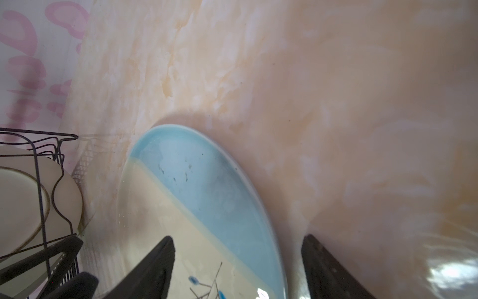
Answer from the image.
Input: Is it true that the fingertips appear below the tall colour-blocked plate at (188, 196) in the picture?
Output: yes
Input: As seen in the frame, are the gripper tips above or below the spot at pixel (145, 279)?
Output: above
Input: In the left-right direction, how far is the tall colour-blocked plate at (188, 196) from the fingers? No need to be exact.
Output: left by 4 centimetres
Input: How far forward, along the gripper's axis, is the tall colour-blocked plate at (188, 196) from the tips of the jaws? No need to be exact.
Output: 5 centimetres
